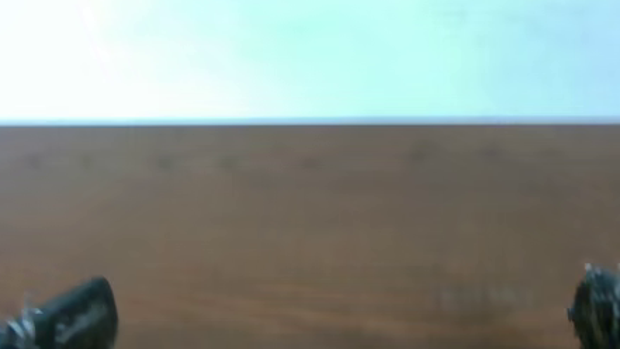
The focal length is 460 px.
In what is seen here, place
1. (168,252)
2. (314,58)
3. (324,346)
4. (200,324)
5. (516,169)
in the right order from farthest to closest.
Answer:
1. (314,58)
2. (516,169)
3. (168,252)
4. (200,324)
5. (324,346)

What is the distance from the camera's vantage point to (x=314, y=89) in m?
0.62

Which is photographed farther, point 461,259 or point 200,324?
point 461,259

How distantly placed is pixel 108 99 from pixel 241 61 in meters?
0.22

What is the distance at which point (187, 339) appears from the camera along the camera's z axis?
37.3 centimetres

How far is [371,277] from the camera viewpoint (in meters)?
0.40

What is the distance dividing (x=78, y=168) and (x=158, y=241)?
20.4 cm

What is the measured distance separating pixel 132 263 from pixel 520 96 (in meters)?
0.50

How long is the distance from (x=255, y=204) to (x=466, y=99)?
311 millimetres

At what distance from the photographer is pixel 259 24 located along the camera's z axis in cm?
58.3

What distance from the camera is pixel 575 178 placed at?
0.48 m

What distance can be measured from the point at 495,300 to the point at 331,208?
0.18m

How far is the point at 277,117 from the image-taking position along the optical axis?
2.137 feet

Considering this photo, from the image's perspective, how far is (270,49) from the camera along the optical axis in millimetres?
600

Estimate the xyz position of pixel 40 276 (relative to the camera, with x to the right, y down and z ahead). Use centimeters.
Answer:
(-25.4, 9.6, 44.7)

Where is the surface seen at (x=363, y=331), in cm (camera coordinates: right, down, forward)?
(4.3, 12.3, 36.2)

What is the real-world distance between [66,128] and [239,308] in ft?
1.49

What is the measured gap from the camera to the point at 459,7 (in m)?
0.53

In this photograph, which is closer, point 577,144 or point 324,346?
point 324,346

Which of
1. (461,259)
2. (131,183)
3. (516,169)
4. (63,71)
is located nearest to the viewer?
(461,259)

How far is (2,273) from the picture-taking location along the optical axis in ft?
1.49

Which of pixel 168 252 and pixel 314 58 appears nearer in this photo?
pixel 168 252

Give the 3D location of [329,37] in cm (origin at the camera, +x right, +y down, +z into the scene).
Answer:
(2.6, -17.6, 57.6)
